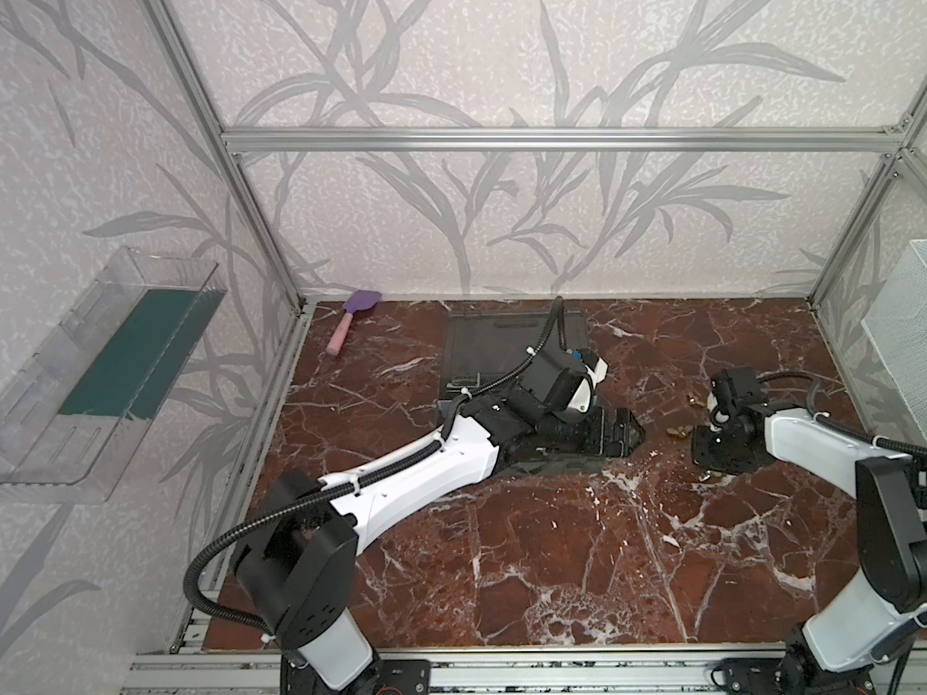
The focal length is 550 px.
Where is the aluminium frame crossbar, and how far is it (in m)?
(240, 141), 0.962 m
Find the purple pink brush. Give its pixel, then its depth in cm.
(361, 300), 124.9 cm
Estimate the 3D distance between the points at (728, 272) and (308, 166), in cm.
91.2
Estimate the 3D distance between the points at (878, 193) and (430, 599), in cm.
107.3
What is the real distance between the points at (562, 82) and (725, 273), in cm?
58.2
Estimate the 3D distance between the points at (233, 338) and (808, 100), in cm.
112.8
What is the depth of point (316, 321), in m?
1.21
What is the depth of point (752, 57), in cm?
88.7
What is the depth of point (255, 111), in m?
0.94
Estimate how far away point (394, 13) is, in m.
0.83
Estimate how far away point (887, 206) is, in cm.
105.1
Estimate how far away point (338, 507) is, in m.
0.46
